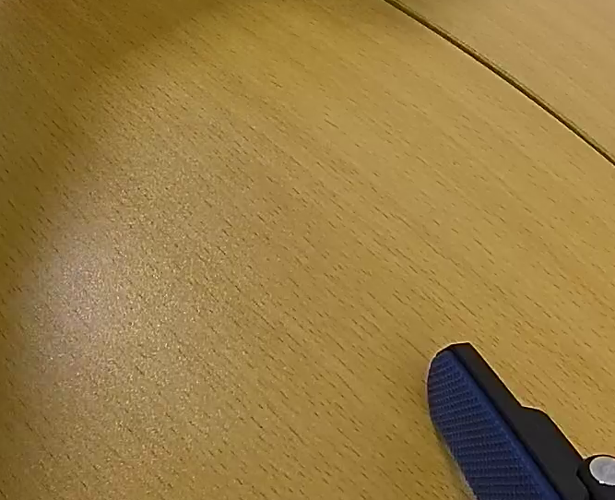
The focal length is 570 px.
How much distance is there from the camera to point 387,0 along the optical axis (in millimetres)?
200

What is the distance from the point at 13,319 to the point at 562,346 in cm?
13.3

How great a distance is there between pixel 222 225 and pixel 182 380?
40 millimetres

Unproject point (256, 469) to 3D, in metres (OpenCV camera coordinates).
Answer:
(-0.009, 0.045, 0.110)

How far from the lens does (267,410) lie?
0.117 metres

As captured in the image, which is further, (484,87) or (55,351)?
(484,87)

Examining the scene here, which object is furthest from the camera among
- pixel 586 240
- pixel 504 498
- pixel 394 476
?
pixel 586 240

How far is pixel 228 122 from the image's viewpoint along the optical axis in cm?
15.5

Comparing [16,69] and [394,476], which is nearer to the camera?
[394,476]

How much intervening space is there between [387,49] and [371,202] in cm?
6.5

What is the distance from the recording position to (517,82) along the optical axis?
0.607 ft

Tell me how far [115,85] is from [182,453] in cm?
10.7

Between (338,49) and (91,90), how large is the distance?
0.080 meters

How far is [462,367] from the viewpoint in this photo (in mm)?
106

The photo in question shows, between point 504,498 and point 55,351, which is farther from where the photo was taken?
point 55,351

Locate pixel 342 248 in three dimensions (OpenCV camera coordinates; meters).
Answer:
(0.009, 0.000, 0.140)

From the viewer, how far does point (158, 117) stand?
5.98 inches

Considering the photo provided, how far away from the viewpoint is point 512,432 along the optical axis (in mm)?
88

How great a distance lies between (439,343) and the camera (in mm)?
131

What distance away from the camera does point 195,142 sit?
14.9cm

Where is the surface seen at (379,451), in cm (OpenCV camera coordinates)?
(1.7, 4.3, 11.6)

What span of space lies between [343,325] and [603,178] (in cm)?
10.4

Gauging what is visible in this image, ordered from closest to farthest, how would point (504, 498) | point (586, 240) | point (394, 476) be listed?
point (504, 498), point (394, 476), point (586, 240)
